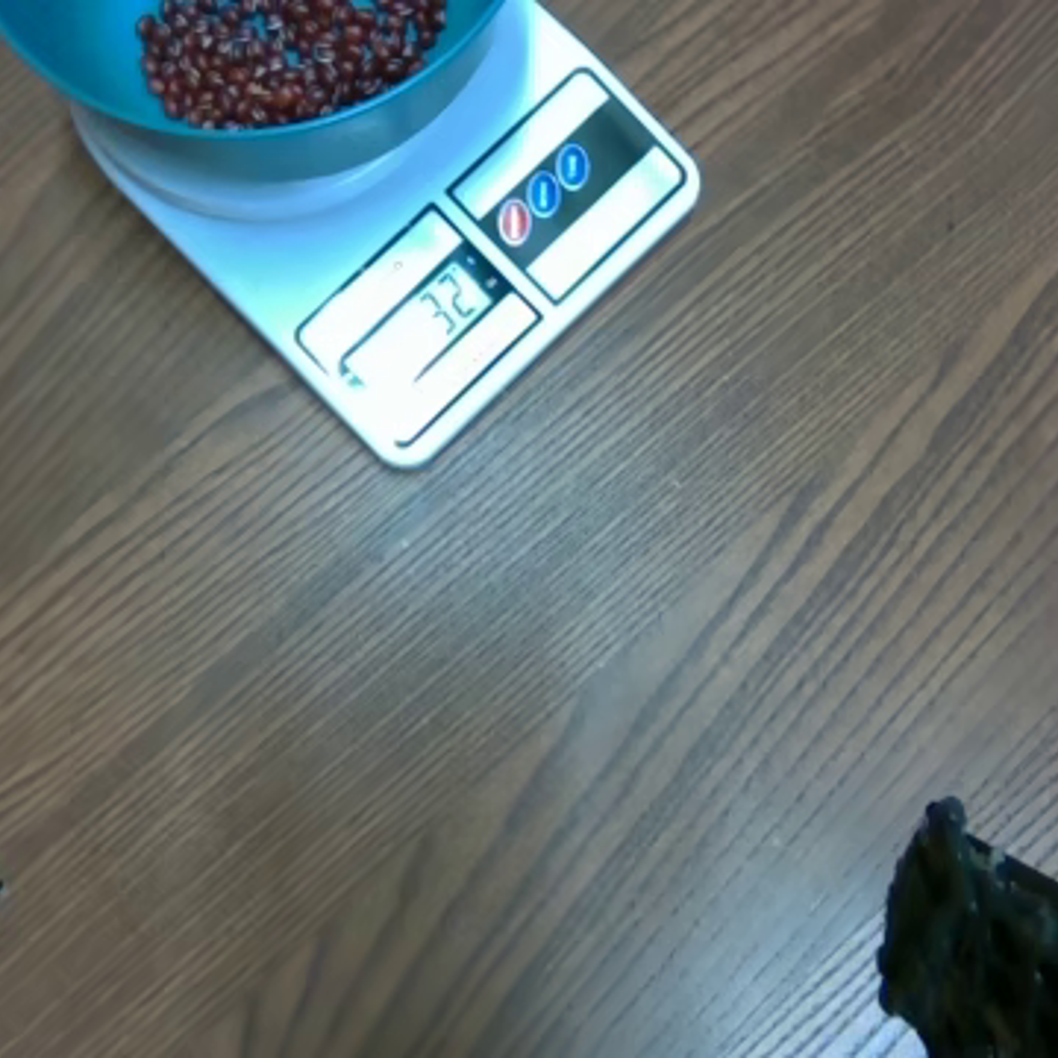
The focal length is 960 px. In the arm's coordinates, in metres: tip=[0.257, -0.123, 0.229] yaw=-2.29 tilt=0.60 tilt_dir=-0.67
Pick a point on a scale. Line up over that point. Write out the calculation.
Scale: pixel (409, 268)
Going straight down, the gripper lands at: (469, 725)
Error right in the image ≈ -0.021 m
Error up in the image ≈ 0.156 m
Image right, in the arm's axes = (cos(yaw), sin(yaw)) = (cos(-2.29), sin(-2.29)) = (-0.659, -0.752)
Image up, in the arm's axes = (-sin(yaw), cos(yaw)) = (0.752, -0.659)
Move = error right × image right + error up × image up = -0.021 × (-0.659, -0.752) + 0.156 × (0.752, -0.659) = (0.131, -0.087) m
Goal = tip + move = (0.257, -0.123) + (0.131, -0.087) = (0.388, -0.210) m
Distance to move = √(0.131² + (-0.087)²) = 0.157 m
Lined up to begin with (within 0.02 m)? 0.157 ≥ 0.02, so no
